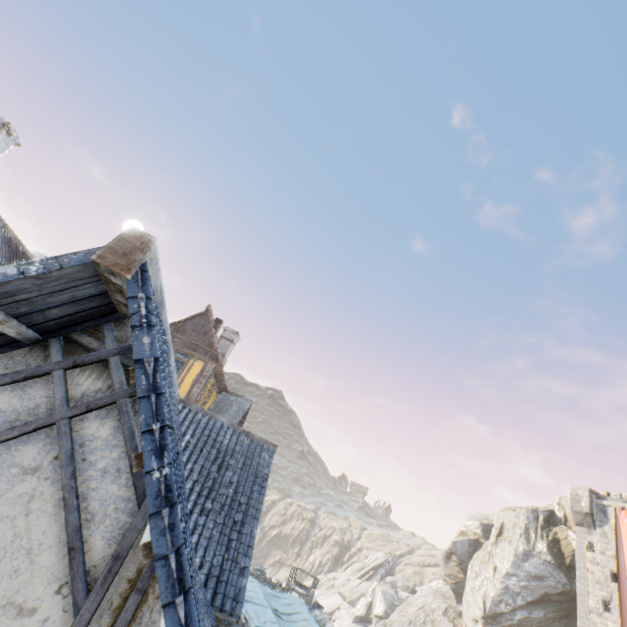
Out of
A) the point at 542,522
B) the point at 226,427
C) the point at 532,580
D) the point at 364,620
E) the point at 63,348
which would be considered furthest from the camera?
the point at 364,620

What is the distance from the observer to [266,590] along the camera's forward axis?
351 inches

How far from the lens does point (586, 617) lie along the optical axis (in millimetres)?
22266

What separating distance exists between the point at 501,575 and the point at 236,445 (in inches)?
1332

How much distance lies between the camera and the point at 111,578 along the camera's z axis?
1956 mm

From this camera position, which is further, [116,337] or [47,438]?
[116,337]

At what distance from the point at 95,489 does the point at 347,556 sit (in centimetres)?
6947

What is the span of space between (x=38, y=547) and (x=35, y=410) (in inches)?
32.6

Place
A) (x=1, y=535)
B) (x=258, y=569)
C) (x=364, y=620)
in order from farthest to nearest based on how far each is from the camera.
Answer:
(x=364, y=620) > (x=258, y=569) > (x=1, y=535)

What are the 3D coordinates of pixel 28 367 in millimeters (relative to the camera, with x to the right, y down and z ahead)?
(-1993, 381, 2195)

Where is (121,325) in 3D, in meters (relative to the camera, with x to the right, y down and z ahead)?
(-1.55, 0.10, 2.54)

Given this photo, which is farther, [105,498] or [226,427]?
[226,427]

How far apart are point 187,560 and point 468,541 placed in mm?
46090

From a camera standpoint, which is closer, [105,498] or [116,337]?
[105,498]

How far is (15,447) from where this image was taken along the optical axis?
2051 millimetres

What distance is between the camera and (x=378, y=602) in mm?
37125

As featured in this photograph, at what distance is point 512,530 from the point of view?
102 feet

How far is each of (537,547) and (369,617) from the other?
21.3 metres

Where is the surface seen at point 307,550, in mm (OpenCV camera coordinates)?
(-1141, 42404, 56188)

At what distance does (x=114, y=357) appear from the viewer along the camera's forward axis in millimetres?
2406

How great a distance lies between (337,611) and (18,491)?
52.0 m

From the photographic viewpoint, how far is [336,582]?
46.8m

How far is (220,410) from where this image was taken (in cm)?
2220
